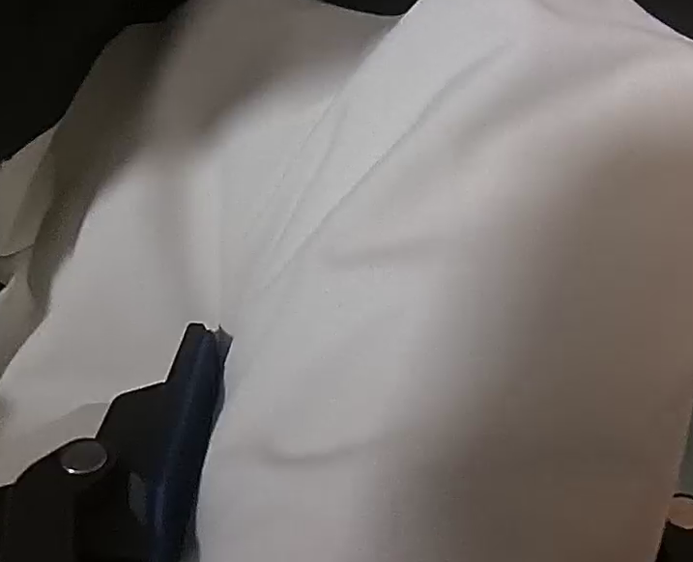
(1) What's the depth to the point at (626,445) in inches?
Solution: 2.8 in.
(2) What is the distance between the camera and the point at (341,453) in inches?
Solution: 2.7 in.
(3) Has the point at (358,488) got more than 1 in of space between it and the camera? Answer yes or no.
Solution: Yes.
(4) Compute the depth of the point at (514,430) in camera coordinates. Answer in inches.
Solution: 2.6 in.
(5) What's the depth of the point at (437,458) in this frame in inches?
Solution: 2.6 in.
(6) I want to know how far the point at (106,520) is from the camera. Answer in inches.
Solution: 2.9 in.
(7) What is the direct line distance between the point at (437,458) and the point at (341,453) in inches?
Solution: 0.4 in.
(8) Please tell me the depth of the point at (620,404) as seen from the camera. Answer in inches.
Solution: 2.8 in.
